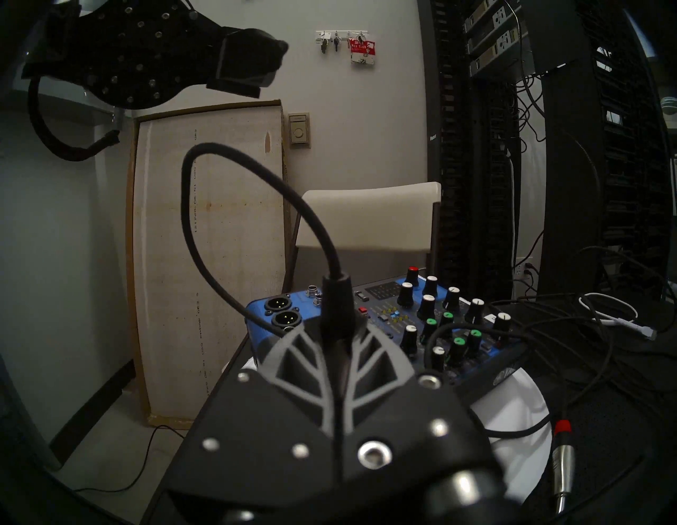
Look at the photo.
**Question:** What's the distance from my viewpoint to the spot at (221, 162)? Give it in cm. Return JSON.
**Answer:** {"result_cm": 92.0}

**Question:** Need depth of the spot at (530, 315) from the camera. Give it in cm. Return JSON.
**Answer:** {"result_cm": 30.3}

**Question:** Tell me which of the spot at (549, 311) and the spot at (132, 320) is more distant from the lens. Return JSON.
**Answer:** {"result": "spot at (132, 320)"}

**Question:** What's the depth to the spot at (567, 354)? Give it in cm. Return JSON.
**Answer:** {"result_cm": 21.7}

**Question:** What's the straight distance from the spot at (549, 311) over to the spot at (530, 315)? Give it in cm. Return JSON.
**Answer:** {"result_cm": 3.3}

